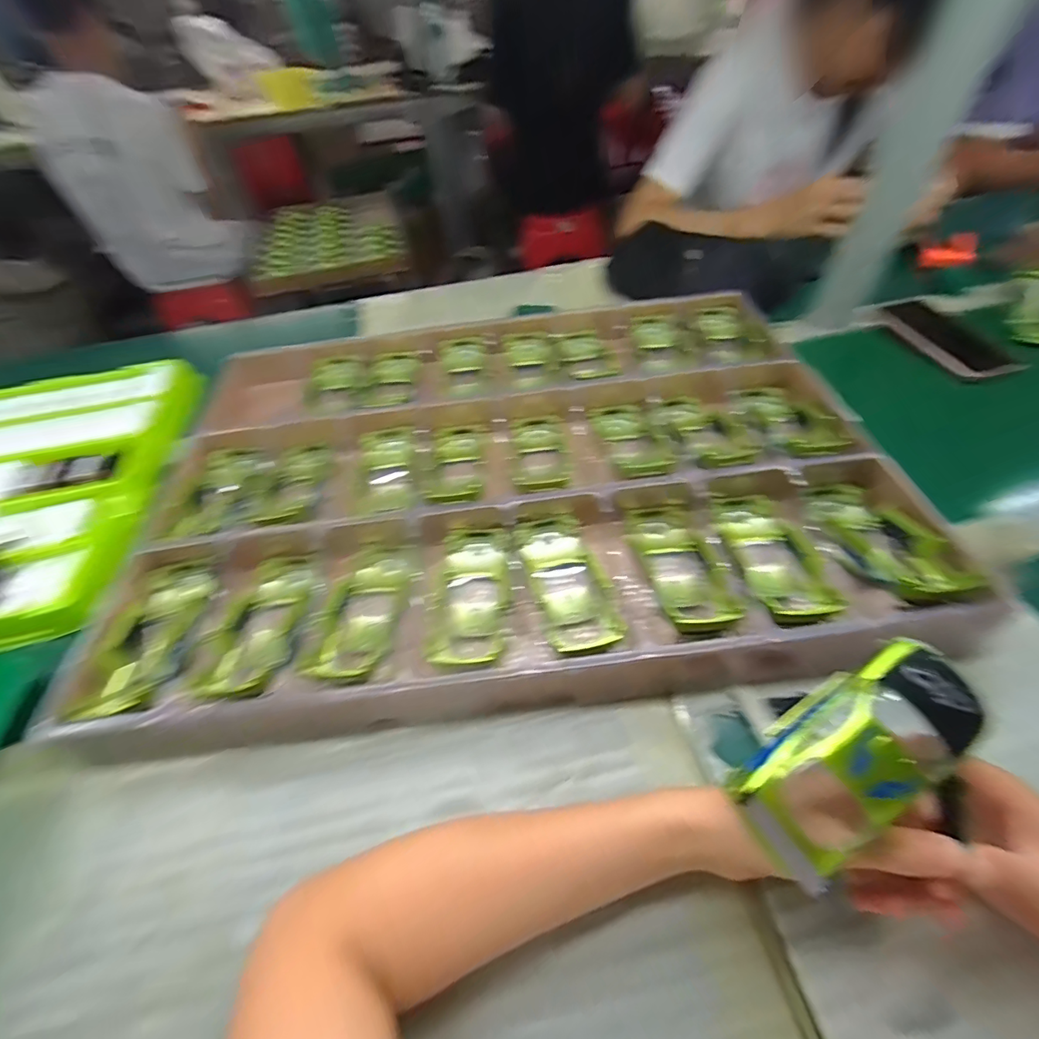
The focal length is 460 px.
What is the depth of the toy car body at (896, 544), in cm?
36.6
